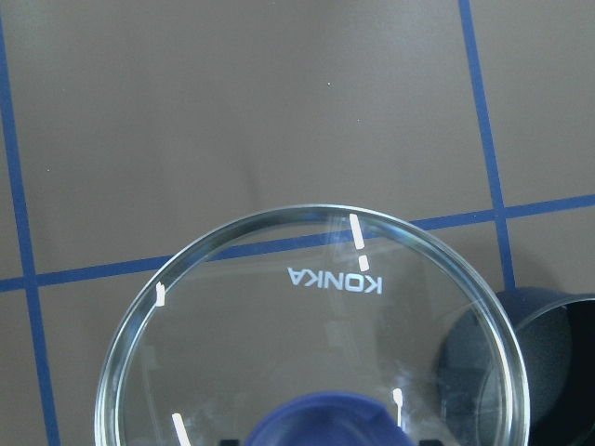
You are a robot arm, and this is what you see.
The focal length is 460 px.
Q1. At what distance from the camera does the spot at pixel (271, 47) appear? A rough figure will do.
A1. 15 in

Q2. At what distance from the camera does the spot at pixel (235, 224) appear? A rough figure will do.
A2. 8 in

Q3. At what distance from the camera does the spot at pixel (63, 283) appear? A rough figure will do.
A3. 14 in

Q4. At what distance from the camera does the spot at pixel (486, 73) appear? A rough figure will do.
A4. 16 in

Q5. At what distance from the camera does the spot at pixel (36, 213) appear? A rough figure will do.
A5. 14 in

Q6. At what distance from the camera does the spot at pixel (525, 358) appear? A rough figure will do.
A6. 15 in

